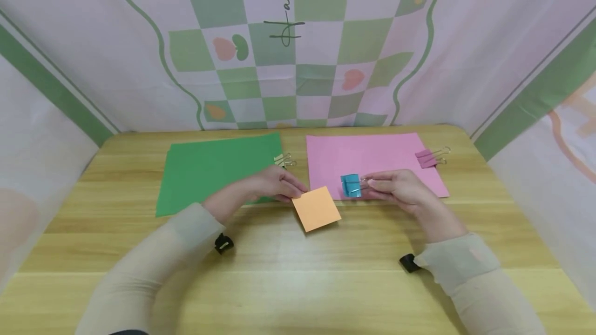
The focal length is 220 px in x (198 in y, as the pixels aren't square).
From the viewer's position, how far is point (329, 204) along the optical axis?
0.43 m

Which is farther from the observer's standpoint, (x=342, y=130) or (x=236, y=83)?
(x=342, y=130)

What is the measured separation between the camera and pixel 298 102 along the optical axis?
1.848 feet

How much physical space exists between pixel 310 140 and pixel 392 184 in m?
0.26

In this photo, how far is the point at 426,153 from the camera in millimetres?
541

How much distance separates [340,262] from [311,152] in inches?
11.47

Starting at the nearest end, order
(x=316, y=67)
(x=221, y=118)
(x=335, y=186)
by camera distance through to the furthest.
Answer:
(x=316, y=67) → (x=335, y=186) → (x=221, y=118)

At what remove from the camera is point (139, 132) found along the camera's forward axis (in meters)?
0.65

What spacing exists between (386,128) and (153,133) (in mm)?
671

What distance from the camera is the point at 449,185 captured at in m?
0.51

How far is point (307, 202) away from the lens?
43.3cm

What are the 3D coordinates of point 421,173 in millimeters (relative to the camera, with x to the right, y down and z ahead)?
(318, 17, 527)

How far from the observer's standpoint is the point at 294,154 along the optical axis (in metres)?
0.57

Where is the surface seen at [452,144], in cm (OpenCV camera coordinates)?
(42.2, -6.4, 56.7)

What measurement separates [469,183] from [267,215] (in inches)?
18.32

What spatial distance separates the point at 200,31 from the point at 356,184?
0.43m

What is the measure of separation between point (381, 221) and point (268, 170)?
261 mm

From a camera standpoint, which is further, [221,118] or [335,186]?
[221,118]

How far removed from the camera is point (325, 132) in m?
0.62

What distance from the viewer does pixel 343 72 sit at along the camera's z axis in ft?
1.54

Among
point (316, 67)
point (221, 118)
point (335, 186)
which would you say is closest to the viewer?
point (316, 67)

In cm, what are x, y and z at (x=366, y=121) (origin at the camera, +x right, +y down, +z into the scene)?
(22.6, -14.4, 62.8)

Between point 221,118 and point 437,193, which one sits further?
point 221,118
